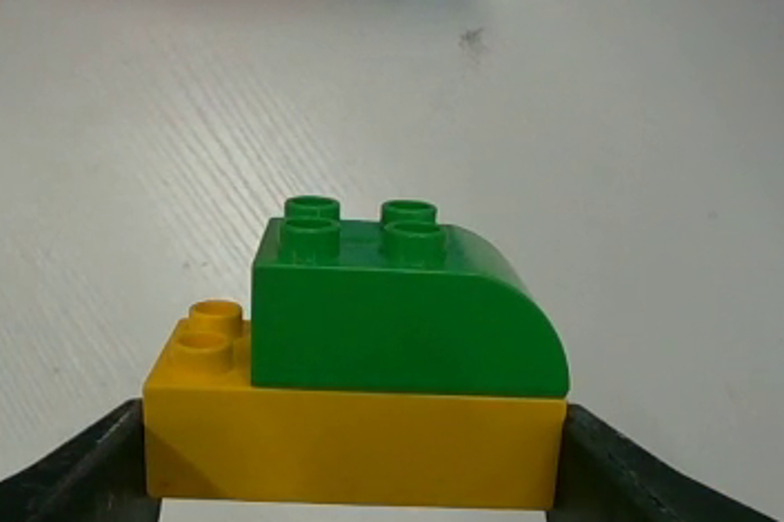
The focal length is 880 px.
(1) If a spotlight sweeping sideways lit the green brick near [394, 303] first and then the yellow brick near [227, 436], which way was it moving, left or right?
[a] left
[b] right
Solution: a
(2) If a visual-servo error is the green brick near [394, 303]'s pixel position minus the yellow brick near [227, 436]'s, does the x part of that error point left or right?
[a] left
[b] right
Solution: b
